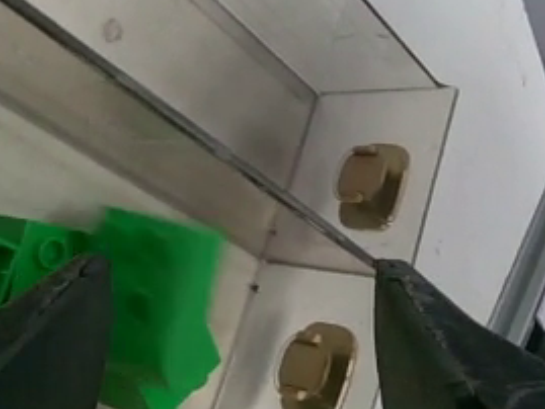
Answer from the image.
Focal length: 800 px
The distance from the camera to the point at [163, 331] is 9.1 inches.
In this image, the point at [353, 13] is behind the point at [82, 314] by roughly 6.0 inches.
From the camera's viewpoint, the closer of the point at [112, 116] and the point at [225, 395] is the point at [112, 116].
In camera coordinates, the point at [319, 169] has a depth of 13.2 inches.
